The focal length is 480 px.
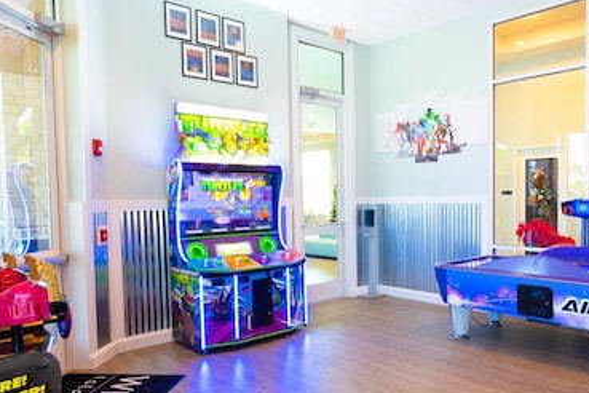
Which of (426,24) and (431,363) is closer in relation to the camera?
(431,363)

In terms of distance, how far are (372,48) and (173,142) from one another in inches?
124

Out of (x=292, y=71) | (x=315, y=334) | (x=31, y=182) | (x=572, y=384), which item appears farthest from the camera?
(x=292, y=71)

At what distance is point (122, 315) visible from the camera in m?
4.19

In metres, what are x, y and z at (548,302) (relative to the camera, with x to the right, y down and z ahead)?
(1.86, 0.78, 3.31)

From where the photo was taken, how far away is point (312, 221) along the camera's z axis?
586 centimetres

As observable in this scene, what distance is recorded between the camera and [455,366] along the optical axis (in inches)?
135

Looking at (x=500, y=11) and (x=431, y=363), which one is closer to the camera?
(x=431, y=363)

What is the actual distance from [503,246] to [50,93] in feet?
14.6

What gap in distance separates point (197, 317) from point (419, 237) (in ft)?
9.68

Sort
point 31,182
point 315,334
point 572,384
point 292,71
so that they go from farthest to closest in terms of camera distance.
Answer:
point 292,71 > point 315,334 > point 31,182 > point 572,384

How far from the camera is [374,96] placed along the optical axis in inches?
251

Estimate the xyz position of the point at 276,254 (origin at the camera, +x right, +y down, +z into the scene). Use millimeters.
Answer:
(-146, 553, 4539)

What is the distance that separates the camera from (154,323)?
4388mm

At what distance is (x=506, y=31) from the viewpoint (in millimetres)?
5068

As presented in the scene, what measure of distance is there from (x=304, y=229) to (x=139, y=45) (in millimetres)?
2570

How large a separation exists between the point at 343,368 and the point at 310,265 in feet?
8.24

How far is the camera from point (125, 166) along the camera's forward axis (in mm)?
4287

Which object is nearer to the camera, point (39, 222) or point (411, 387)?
point (411, 387)

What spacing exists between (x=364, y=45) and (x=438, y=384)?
4.58 meters

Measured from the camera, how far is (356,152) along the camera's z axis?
20.4 ft

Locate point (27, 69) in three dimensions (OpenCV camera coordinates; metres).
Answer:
(-1.92, -0.92, 3.81)

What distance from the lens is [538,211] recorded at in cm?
551
